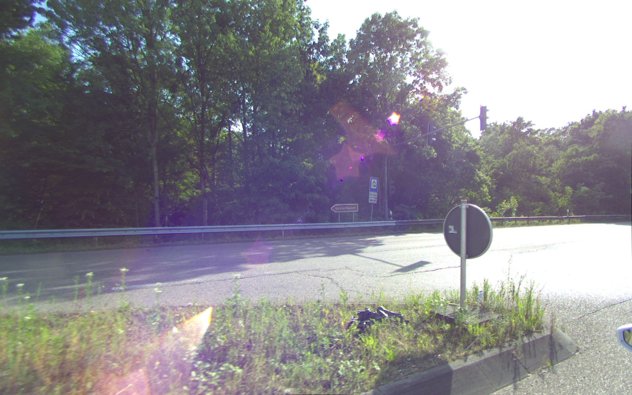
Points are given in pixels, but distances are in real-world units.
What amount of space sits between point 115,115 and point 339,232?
1292 cm

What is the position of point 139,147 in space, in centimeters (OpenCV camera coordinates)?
(-930, -263, 1686)

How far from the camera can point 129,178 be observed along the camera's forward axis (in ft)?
51.3

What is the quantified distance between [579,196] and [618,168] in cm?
1071

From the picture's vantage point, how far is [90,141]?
15186mm

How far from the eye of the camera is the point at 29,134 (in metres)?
16.7

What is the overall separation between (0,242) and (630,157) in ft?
209

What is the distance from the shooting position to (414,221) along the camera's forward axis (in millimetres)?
21899

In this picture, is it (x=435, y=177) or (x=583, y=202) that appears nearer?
(x=435, y=177)

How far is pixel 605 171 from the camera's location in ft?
149

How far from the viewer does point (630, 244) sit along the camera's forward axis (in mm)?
12149

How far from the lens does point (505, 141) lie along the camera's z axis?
200 feet

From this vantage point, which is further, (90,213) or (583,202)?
(583,202)

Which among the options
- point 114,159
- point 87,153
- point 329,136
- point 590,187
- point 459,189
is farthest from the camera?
point 590,187

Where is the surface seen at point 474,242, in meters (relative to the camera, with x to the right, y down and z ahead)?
(1.75, 0.46, 3.63)

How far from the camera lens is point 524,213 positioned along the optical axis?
107 feet

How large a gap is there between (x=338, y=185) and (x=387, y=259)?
14.2 m

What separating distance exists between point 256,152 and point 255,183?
11.2 ft

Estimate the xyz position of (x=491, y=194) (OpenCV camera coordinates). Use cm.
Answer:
(2072, -67, 3872)

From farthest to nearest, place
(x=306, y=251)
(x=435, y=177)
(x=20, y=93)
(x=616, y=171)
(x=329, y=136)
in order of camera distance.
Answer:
(x=616, y=171), (x=435, y=177), (x=329, y=136), (x=20, y=93), (x=306, y=251)

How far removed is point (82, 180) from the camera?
1620 centimetres

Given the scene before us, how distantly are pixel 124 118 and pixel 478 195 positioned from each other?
31552 millimetres
